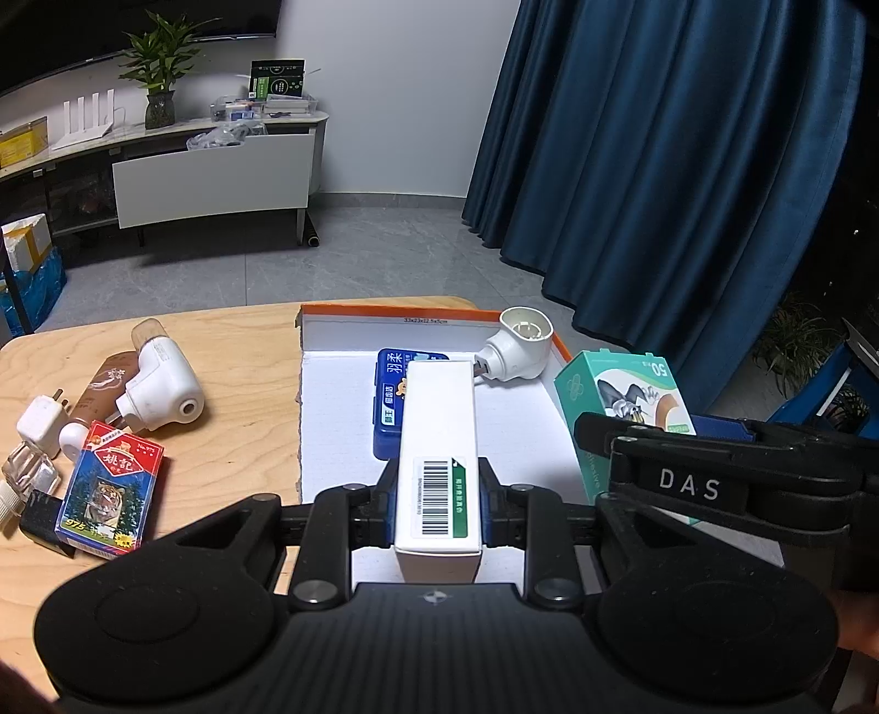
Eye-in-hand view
The vector from the pale wooden table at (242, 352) to the tiger at (110, 491) has a length of 18.2 centimetres.
The span of the barcode label from edge to edge is 1.5 centimetres.
The estimated depth of the tiger from the camera is 18.7 centimetres.
In the depth comparison of the barcode label and the pale wooden table, the closer one is the barcode label.
